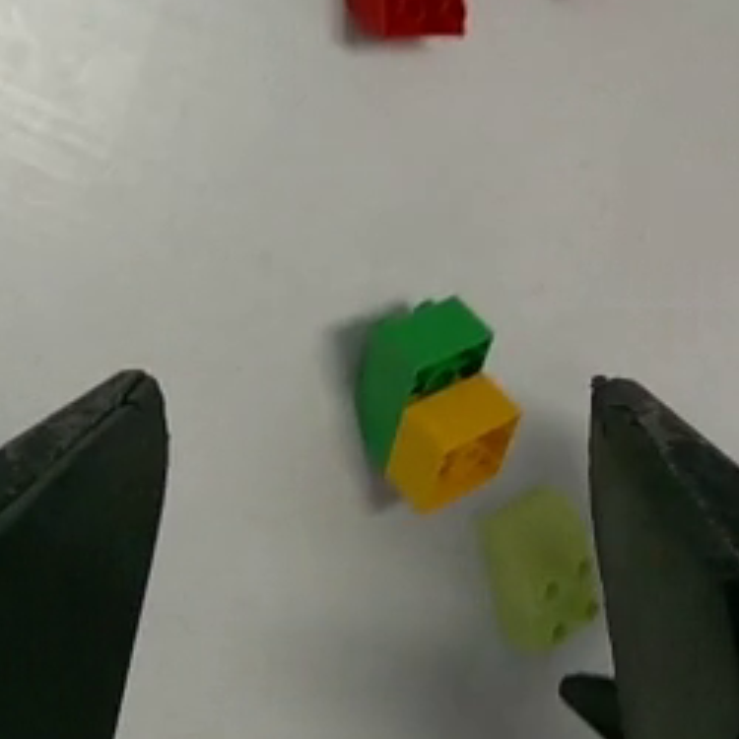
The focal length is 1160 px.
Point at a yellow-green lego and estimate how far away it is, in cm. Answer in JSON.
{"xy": [539, 557], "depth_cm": 39.3}
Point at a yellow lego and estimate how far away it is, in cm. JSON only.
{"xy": [453, 436], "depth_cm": 33.6}
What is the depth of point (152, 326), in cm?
31.7
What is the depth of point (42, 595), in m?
0.10
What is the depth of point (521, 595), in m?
0.39
